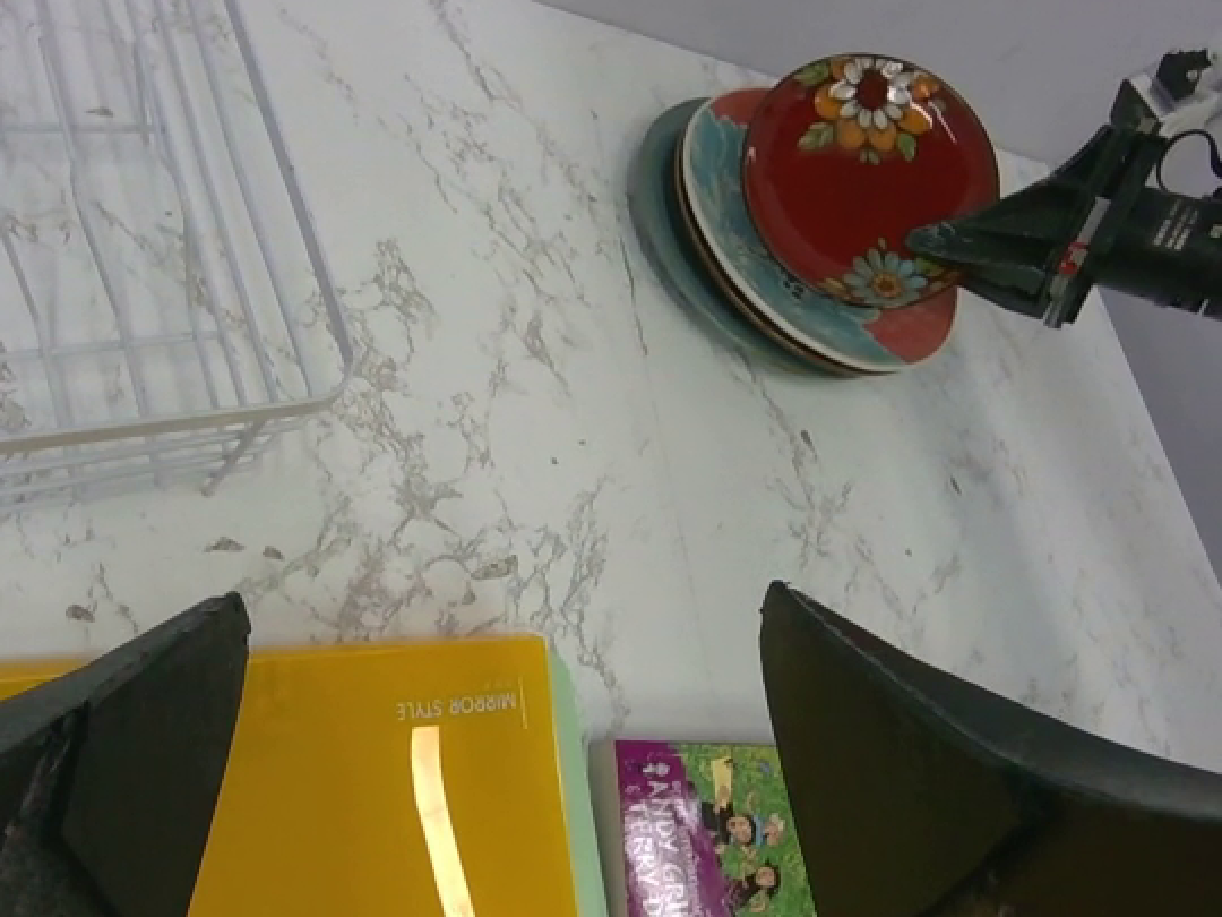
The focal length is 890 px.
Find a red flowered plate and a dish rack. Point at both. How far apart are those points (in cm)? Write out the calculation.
Red flowered plate: at (867, 150), depth ≈ 54.0 cm
Dish rack: at (53, 286), depth ≈ 38.6 cm
Offset across the image ≈ 43.7 cm
Depth offset = 54.0 - 38.6 = 15.4 cm
Straight-line distance = √(offset across the image² + depth offset²) = √(43.7² + 15.4²) = 46.3 cm
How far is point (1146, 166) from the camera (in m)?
0.47
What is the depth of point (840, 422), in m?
0.57
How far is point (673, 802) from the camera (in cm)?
39.3
